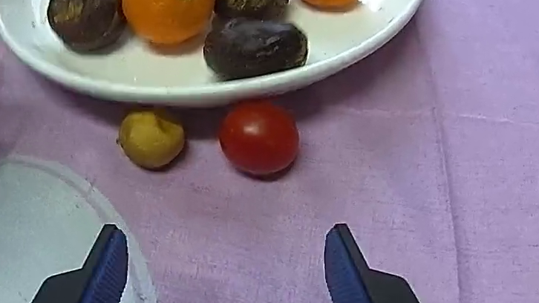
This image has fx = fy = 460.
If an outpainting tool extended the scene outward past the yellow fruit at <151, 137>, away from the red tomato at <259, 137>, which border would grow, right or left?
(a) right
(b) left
b
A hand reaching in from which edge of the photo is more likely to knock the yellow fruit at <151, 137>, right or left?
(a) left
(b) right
a
